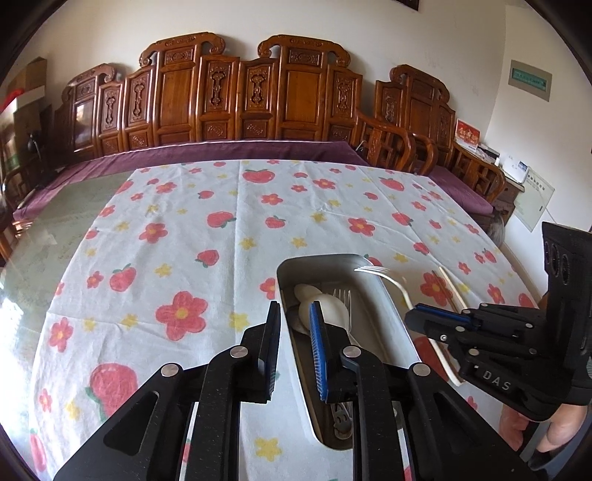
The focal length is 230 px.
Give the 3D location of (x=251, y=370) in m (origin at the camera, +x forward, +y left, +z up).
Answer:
(0.073, 0.016, -0.042)

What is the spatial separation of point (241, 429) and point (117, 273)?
28.2 centimetres

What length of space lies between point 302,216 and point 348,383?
372 millimetres

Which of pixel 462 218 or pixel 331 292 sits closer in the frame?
pixel 331 292

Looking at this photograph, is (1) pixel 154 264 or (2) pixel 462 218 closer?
(1) pixel 154 264

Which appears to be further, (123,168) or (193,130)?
(193,130)

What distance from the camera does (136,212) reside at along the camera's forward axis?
1.251ft

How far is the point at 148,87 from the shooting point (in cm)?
82.2

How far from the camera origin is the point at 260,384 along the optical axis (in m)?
0.07

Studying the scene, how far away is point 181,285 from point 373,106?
143.4 cm

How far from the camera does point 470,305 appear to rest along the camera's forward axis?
30.4cm

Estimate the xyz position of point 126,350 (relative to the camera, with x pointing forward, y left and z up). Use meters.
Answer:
(0.195, 0.201, -0.118)

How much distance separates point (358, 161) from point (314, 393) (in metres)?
1.01

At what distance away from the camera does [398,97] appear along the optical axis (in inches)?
42.78

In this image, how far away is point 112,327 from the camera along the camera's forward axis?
0.691 ft

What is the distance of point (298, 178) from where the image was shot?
21.16 inches

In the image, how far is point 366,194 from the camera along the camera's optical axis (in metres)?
0.53

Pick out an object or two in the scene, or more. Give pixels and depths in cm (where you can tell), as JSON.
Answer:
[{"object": "counter", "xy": [41, 237]}, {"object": "flower-print cloth", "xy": [178, 237], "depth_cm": 34.5}]
